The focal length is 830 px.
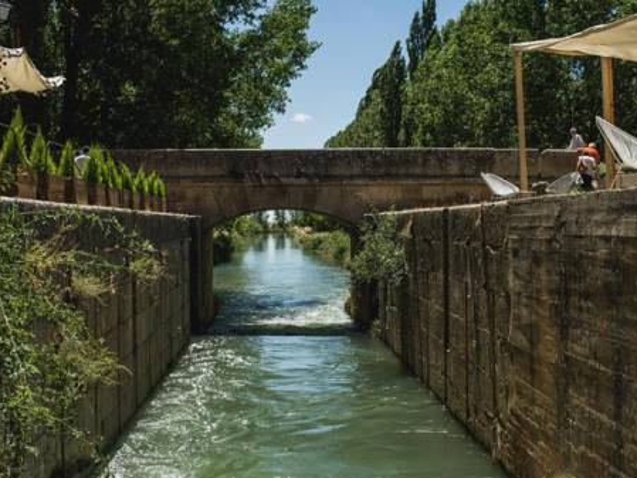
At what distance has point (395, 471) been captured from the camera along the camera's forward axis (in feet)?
29.1

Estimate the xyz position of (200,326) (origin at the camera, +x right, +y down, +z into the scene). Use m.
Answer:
(-2.70, 2.02, 19.04)

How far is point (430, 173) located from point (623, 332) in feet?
49.5

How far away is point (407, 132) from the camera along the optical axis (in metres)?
45.5

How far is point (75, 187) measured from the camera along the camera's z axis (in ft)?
35.5

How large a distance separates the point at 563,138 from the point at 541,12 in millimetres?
4859

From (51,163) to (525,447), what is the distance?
252 inches

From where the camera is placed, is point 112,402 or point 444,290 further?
point 444,290

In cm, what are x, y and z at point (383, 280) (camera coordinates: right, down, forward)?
(130, 82, 1666)

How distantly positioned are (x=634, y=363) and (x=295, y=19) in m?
26.4

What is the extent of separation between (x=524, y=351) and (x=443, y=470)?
75.1 inches

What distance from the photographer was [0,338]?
13.3 feet

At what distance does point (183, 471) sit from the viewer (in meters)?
8.69

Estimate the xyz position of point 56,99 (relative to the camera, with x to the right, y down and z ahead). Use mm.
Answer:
(-9009, -4772, 28378)

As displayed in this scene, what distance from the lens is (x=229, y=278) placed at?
3679 centimetres

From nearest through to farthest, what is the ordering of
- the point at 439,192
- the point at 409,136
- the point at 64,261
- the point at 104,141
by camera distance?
the point at 64,261 → the point at 439,192 → the point at 104,141 → the point at 409,136

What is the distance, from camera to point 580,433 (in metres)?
6.18

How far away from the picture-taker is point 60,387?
578cm

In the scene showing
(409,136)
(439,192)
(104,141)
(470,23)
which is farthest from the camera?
(409,136)

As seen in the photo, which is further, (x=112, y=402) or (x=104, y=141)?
(x=104, y=141)

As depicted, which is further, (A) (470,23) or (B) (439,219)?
(A) (470,23)

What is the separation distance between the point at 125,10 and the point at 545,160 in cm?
1469

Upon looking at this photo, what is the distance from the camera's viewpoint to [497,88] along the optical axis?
102 ft
